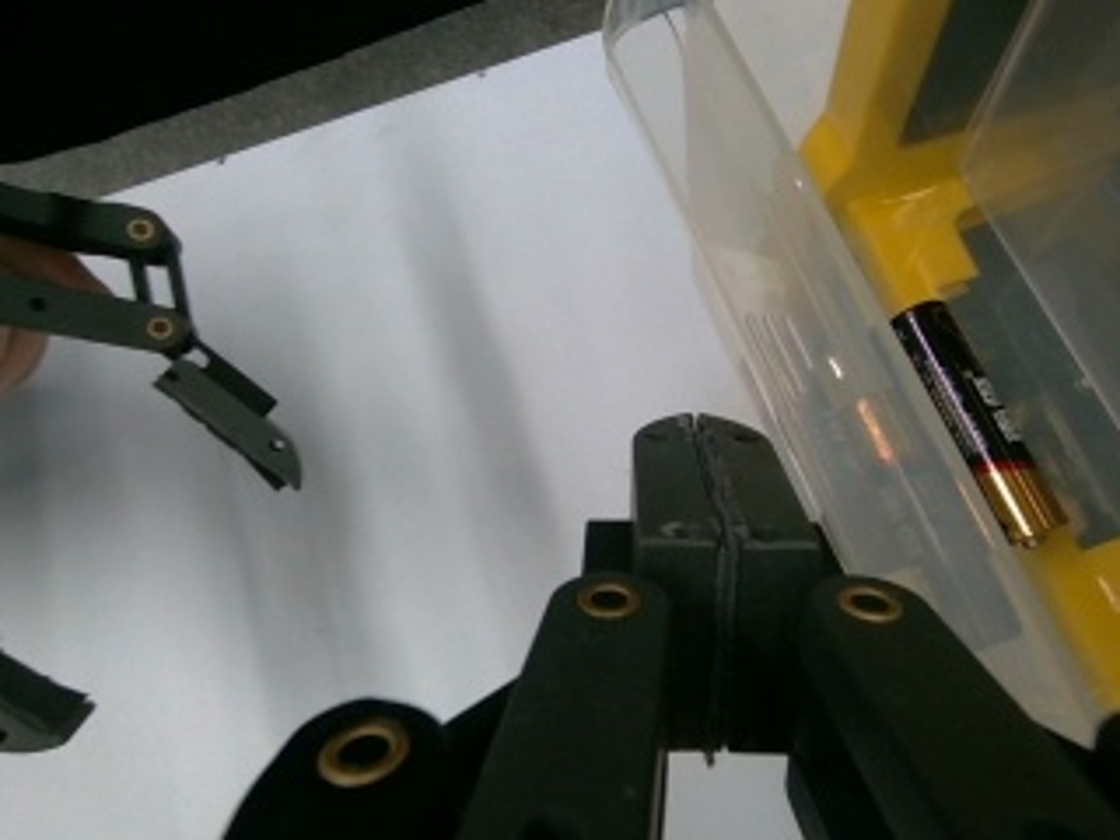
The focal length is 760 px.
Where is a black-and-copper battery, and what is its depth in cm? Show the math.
Position in the image: (981, 428)
Edge pixels: (915, 309), (1041, 535)
Size in pixels = sqrt((1041 - 915)^2 + (535 - 309)^2) = 259 px
Actual size: about 5.4 cm
Distance = focal length * actual size / size in pixels = 760 * 5.4 / 259 = 15.8 cm
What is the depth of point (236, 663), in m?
0.271
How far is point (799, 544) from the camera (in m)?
0.082
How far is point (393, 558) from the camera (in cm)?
28.0
